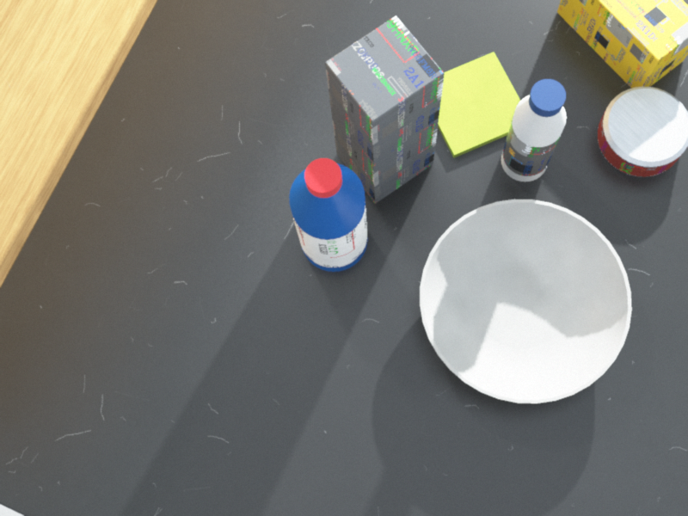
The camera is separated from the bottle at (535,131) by 844 mm.
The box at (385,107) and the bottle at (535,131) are 158 mm apart.
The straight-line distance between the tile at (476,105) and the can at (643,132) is 166 mm.
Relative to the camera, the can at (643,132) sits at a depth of 922 mm.
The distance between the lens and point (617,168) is 945 mm.
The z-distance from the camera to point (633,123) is 925 mm.
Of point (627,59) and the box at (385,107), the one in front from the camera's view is the box at (385,107).
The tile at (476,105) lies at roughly 967 mm from the camera.
